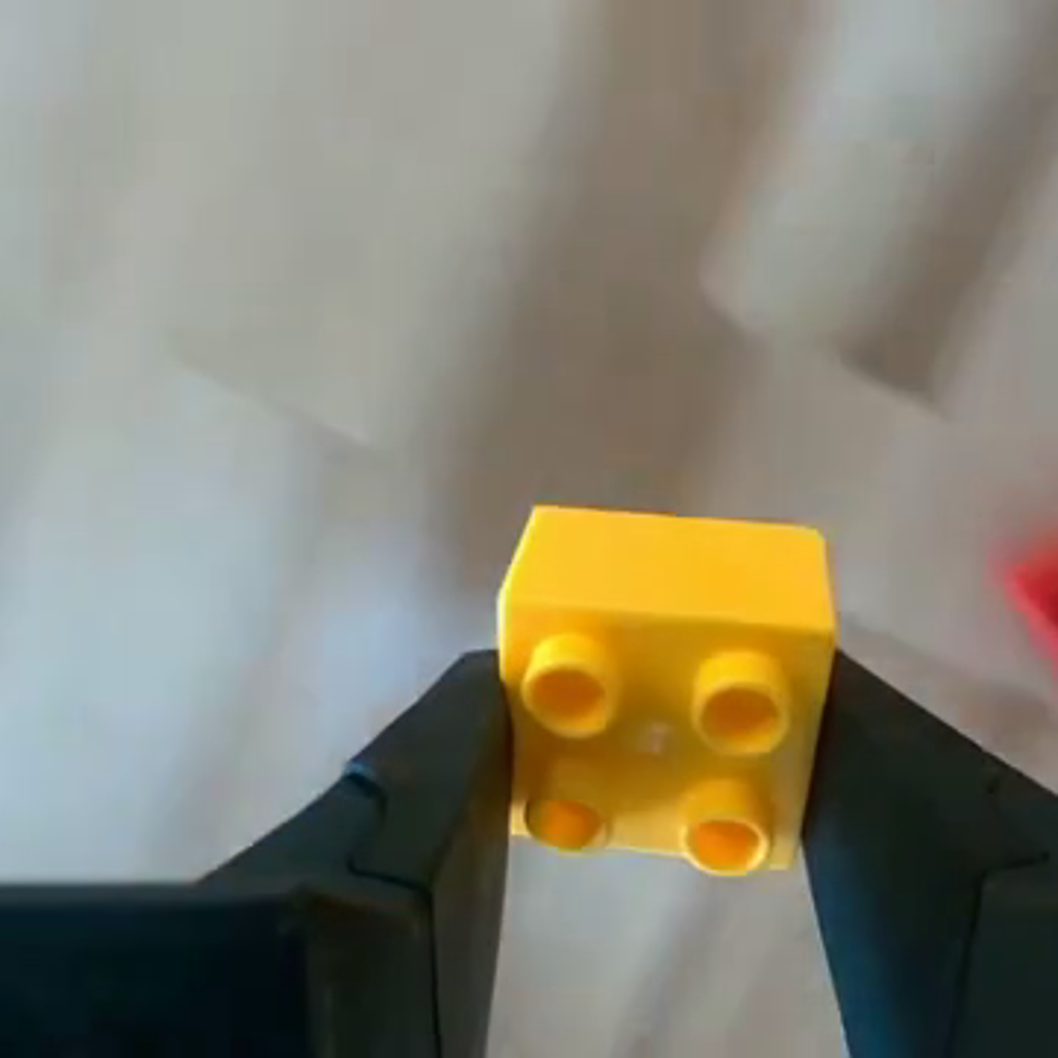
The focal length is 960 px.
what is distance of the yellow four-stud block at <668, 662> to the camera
8.7 centimeters
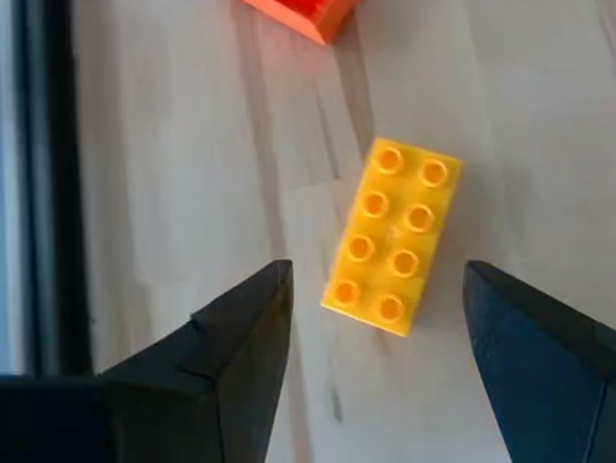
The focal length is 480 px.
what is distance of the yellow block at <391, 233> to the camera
16.7 centimeters
